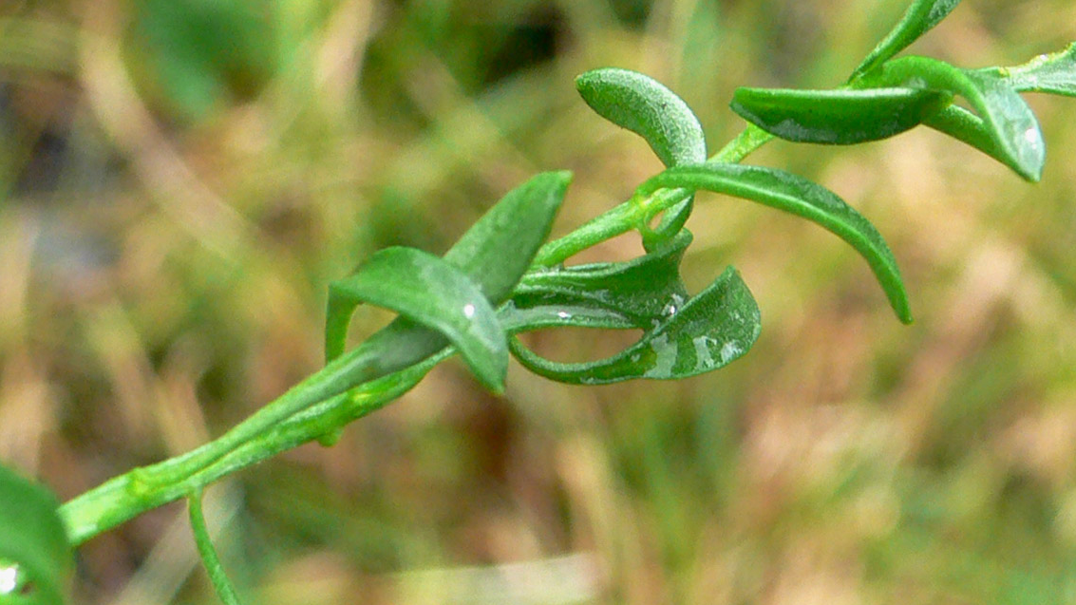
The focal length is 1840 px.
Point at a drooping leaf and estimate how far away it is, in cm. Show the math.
Position in the image: (798, 204)
Edges: (667, 170), (901, 276)
Size in pixels = sqrt((901 - 667)^2 + (276 - 170)^2) = 257 px
Physical size ≈ 1.6 cm
Depth = focal length * physical size / size in pixels = 1840 * 1.6 / 257 = 11.5 cm
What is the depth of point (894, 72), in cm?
11.6
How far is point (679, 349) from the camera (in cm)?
12.3
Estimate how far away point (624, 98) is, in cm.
12.8
